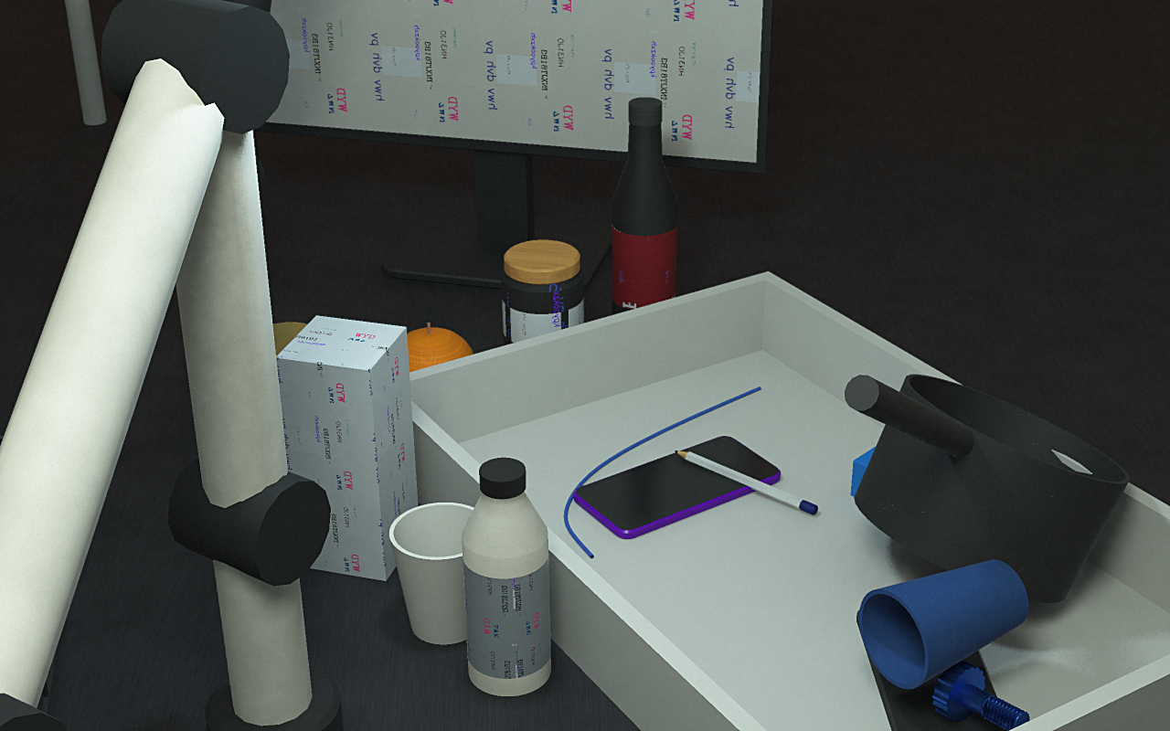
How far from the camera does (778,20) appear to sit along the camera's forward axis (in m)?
2.507

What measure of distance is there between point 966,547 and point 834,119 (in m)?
1.087

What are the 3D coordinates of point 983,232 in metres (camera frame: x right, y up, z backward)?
(0.429, 0.143, -1.804)

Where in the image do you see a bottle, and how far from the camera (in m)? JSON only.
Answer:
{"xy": [506, 585], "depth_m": 1.083}

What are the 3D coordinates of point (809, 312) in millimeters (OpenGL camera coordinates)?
(198, 46, -1481)

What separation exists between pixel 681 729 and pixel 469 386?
1.440 ft

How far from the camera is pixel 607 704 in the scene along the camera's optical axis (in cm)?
111.7

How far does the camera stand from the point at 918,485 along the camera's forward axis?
114.5cm

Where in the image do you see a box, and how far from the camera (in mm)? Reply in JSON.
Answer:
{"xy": [352, 435], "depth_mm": 1190}

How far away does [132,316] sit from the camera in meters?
0.776

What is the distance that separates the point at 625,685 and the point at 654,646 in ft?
0.194

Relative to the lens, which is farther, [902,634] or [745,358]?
[745,358]

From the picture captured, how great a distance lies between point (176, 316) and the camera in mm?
1640

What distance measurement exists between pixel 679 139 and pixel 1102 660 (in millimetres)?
707

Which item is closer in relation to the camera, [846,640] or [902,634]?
[902,634]

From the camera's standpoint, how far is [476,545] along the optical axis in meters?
1.079

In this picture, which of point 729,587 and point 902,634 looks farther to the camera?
point 729,587

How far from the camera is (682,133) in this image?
1648 millimetres

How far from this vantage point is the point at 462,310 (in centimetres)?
164.7
